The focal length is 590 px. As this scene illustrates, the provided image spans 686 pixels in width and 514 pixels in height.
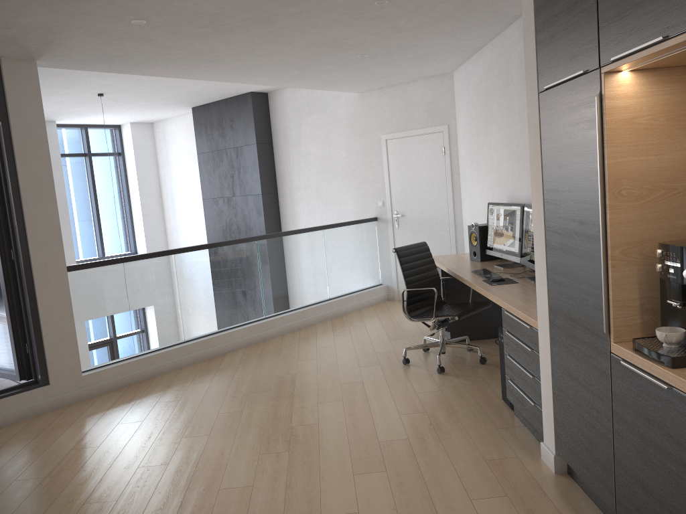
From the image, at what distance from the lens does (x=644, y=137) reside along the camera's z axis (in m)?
2.22

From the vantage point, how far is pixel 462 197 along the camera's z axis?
6810 mm

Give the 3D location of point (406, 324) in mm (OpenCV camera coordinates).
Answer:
(692, 728, 6422)

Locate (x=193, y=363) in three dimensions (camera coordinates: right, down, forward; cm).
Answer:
(-141, 101, 561)

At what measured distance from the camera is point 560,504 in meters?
2.75

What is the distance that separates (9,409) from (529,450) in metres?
3.71

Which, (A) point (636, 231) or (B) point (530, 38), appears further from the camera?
(B) point (530, 38)

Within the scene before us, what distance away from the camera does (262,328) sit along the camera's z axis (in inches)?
246

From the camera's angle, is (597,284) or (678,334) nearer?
(678,334)

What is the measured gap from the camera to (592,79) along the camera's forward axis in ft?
7.46

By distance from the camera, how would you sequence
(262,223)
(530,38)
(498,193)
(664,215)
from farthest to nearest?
(262,223), (498,193), (530,38), (664,215)

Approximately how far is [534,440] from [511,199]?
7.71 ft

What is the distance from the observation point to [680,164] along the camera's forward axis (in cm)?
224

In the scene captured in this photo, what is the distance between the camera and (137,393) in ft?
16.0

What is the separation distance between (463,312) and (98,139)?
8.46 metres

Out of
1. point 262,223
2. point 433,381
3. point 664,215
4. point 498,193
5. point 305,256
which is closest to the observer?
point 664,215

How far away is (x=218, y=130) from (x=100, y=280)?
4660 millimetres

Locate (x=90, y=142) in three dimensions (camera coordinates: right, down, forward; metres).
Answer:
(-4.50, -2.05, 10.59)

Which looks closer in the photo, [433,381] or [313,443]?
[313,443]

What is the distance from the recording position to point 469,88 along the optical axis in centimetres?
611

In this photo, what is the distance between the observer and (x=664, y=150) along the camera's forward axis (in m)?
2.23

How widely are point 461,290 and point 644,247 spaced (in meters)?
3.25

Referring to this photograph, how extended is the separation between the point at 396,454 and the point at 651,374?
1.69 metres
